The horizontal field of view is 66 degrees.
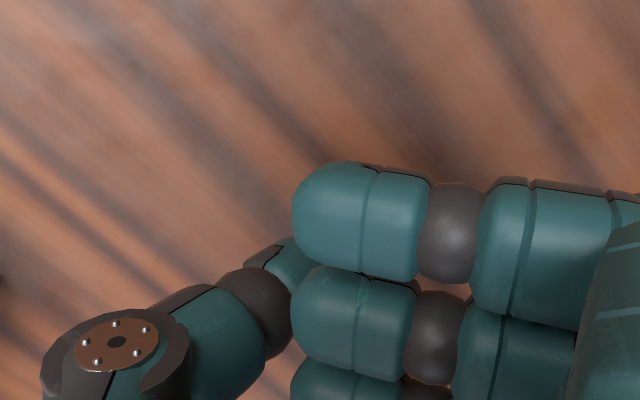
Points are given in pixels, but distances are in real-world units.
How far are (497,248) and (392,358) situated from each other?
38 mm

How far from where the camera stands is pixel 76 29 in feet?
0.664

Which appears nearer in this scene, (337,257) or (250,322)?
(337,257)

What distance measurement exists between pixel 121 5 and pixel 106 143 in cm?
6.0

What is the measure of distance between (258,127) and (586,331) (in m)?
0.173

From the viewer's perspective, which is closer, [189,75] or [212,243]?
[189,75]

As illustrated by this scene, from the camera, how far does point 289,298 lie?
0.476 ft

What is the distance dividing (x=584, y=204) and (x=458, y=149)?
136mm

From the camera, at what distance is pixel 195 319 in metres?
0.123

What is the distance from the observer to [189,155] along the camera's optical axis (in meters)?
0.226

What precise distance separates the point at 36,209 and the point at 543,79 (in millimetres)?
240

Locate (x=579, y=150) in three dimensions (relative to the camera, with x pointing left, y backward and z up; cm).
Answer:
(-12.0, -22.8, 2.3)

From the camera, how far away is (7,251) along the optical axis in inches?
9.64

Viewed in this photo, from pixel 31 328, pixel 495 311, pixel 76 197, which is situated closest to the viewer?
pixel 495 311

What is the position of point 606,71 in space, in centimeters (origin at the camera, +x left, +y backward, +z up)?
(-12.4, -21.4, 5.5)

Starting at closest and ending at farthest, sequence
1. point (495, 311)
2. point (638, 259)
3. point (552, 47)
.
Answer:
1. point (638, 259)
2. point (495, 311)
3. point (552, 47)

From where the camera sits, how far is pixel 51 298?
257mm

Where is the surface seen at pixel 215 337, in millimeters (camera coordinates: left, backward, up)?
(26, -122, -34)

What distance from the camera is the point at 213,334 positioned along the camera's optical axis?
12.2 cm

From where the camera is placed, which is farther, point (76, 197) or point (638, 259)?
point (76, 197)

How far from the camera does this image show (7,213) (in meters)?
0.236

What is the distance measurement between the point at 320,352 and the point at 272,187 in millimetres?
122

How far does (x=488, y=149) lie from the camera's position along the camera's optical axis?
0.227 m
